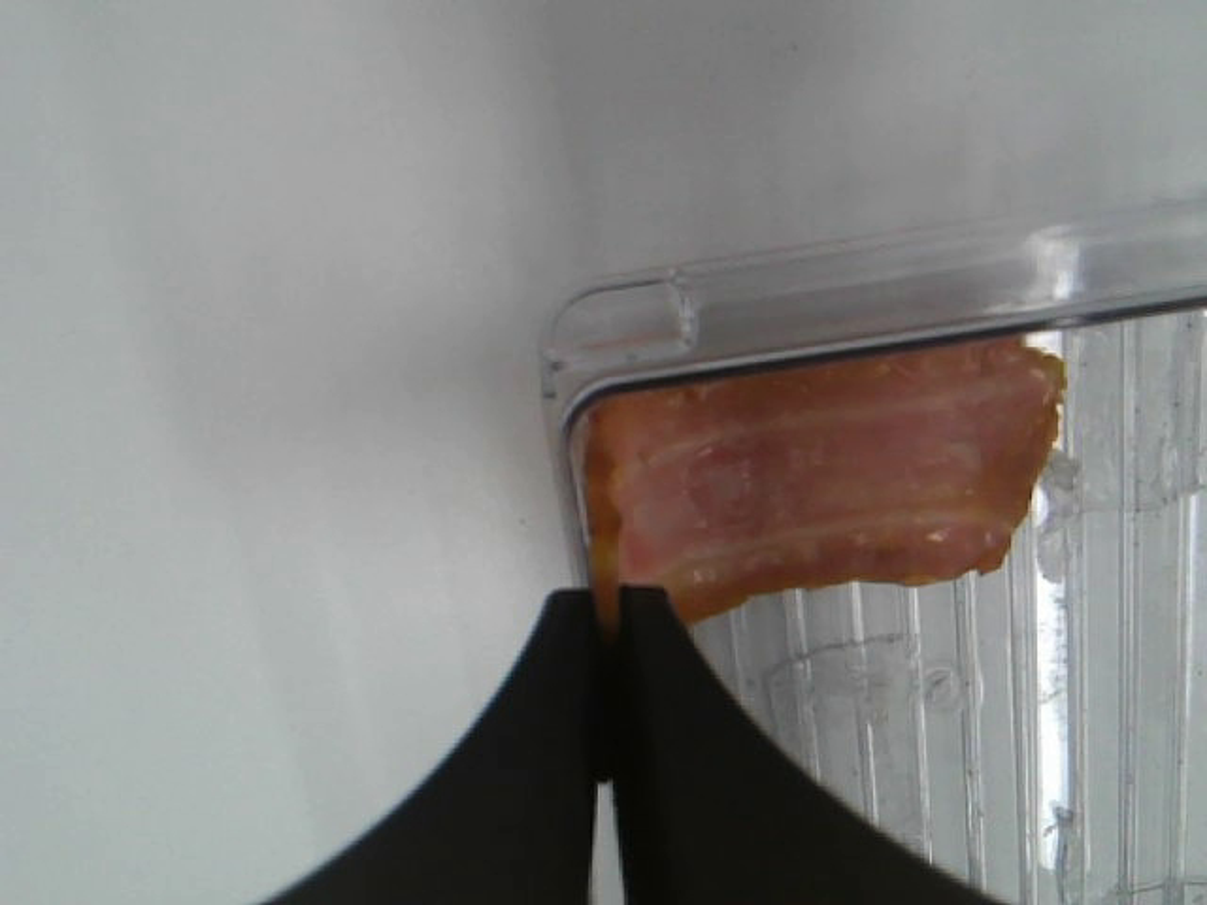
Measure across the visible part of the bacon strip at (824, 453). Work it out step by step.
True size ≈ 4.2 cm
Opposite edges: (811, 366), (844, 580)
Size in pixels = √((844 - 811)² + (580 - 366)²) = 217 px
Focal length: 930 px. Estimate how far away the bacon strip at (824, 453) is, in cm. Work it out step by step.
Depth = focal length · true size / size in pixels = 930 · 4.2 / 217 = 18.0 cm
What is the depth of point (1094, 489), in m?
0.182
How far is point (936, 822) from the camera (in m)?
0.200
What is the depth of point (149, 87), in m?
0.155
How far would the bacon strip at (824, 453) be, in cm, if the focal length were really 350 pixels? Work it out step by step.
Depth = focal length · true size / size in pixels = 350 · 4.2 / 217 = 6.8 cm
